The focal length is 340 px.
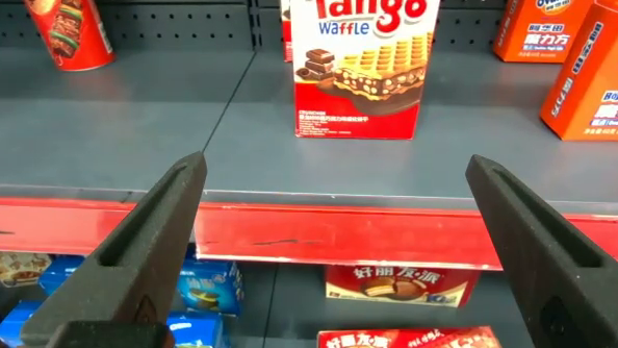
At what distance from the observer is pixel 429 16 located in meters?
0.216

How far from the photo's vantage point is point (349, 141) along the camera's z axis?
0.916 feet

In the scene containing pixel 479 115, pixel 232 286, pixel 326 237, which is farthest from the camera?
pixel 232 286

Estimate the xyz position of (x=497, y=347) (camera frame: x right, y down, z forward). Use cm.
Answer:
(25.8, 23.7, 45.5)

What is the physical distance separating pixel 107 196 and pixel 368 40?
21.2cm

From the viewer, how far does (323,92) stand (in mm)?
255

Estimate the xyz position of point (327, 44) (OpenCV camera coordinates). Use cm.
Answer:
(1.3, -8.9, 23.2)

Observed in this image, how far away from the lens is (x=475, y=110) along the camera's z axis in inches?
12.49

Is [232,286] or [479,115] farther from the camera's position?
[232,286]

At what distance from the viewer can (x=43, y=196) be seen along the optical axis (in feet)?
0.805

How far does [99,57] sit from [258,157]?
0.292m

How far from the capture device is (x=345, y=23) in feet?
0.732

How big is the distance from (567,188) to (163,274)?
26.1cm

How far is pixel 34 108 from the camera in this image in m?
0.335

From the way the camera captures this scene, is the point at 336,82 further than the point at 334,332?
No

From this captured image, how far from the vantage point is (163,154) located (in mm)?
271

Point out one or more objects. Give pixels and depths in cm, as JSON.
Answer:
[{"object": "red edge strip", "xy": [346, 232], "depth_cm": 23.5}]

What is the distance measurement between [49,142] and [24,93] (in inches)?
4.91
